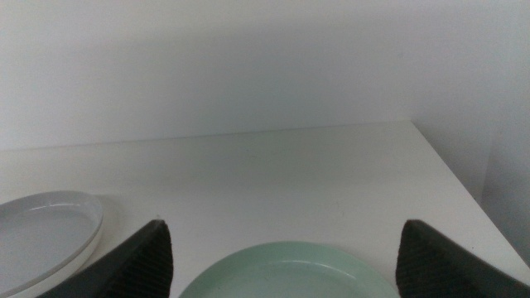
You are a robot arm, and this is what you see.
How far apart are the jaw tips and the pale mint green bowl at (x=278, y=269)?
25 cm
